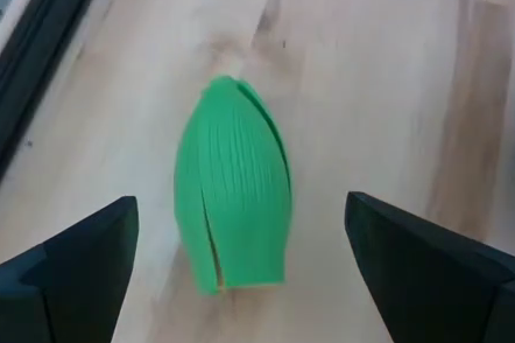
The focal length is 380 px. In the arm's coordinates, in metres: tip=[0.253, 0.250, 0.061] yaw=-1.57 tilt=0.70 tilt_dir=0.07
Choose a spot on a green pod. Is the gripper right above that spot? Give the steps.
Green pod: at (234, 200)
Going straight down, the gripper lands at: (238, 225)
Gap right in the picture ~ -0.001 m
Gap up in the picture ~ 0.009 m
Picture right, in the arm's axes = (cos(yaw), sin(yaw)) = (cos(-1.57), sin(-1.57)) = (0.001, -1.000)
Picture up, in the arm's axes = (-sin(yaw), cos(yaw)) = (1.000, 0.001)
Move = gap right * picture right + gap up * picture up = -0.001 * (0.001, -1.000) + 0.009 * (1.000, 0.001) = (0.009, 0.001) m
Goal = tip + move = (0.253, 0.250) + (0.009, 0.001) = (0.262, 0.251) m
Distance to move = sqrt(0.009**2 + 0.001**2) = 0.009 m
Lined up (within 0.02 m)? 0.009 < 0.02, so yes
